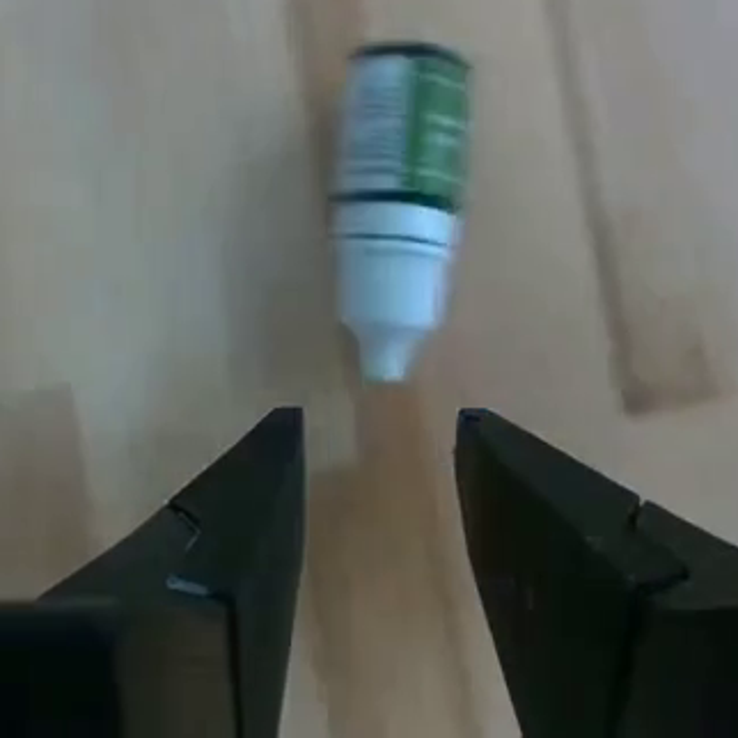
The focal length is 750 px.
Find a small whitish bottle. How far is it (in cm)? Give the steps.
Location: (406, 111)
Endpoints: (379, 382), (415, 44)
Apparent size = √((415 - 379)² + (382 - 44)²) = 340 px
Actual size ≈ 4.8 cm
Depth = focal length · actual size / apparent size = 750 · 4.8 / 340 = 10.6 cm
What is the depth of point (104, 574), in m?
0.062
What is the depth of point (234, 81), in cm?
12.2
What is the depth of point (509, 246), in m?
0.122
